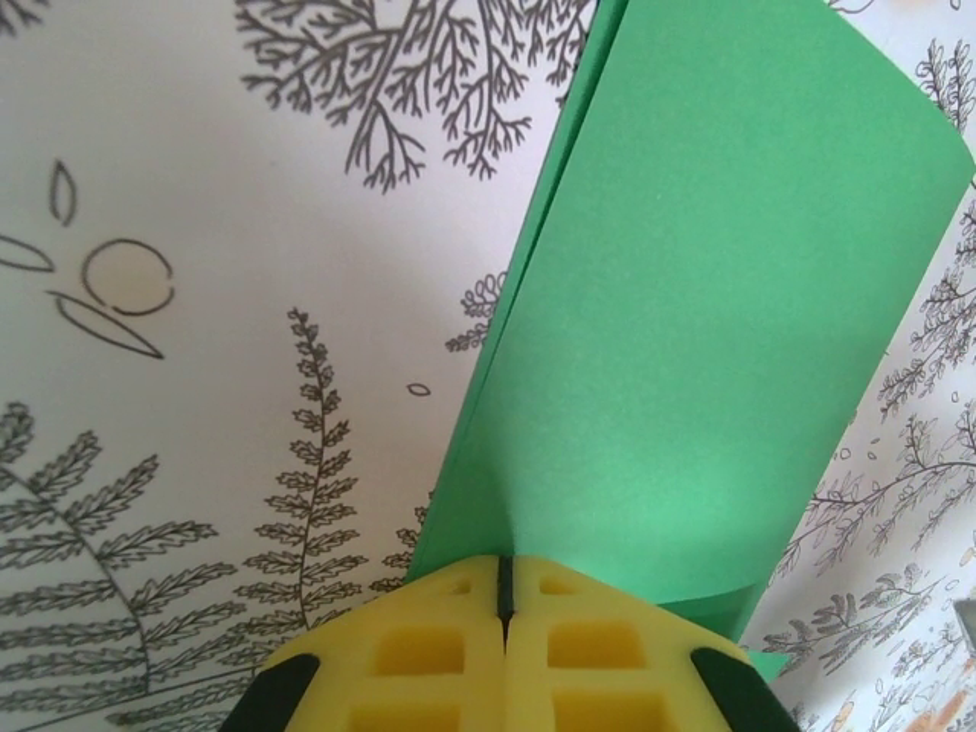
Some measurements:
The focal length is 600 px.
teleop check: sideways distance from claw to the green sheet at (709,288), in cm? Use signs: + is right.

3.3

How far does the green sheet at (709,288) lie from the point of view of this shot, in cm?

9.5

Is it an upward or downward move in the gripper's image to point at the green sheet at (709,288)?

up

